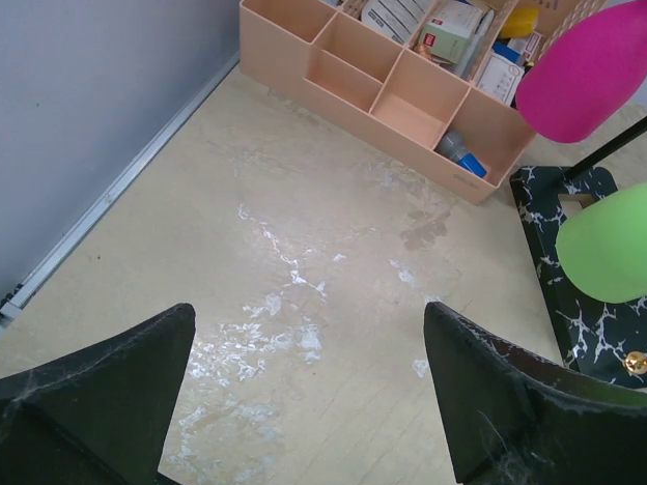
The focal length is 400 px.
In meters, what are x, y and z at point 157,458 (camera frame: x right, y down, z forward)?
(-0.048, 0.062, 0.115)

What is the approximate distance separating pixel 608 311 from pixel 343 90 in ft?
1.246

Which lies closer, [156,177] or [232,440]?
[232,440]

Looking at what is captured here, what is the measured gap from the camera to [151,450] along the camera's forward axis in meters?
0.112

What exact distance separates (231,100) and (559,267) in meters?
0.412

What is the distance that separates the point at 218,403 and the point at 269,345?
0.213 feet

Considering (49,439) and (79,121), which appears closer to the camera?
(49,439)

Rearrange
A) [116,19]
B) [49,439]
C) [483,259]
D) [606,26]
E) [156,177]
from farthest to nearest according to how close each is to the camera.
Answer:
[483,259]
[156,177]
[116,19]
[606,26]
[49,439]

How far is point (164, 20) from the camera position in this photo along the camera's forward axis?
1.259 ft

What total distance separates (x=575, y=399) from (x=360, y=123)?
1.384 feet

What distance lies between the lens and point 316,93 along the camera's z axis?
0.447 m

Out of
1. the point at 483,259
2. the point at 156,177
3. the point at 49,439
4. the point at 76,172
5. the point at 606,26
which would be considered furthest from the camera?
the point at 483,259

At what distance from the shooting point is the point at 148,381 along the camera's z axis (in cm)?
11.0

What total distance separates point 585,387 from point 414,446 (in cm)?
33.3

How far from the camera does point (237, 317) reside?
37.6cm

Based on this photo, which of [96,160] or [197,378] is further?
[96,160]

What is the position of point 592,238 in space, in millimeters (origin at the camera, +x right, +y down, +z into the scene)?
(203, -3, 297)

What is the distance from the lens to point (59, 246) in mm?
386

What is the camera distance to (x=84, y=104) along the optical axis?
34.5cm

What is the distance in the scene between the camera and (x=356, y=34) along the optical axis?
429 millimetres

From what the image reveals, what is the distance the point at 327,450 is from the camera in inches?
13.73

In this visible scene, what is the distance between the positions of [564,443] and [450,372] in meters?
0.056

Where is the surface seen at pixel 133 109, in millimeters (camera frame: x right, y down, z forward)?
(-192, -134, 407)
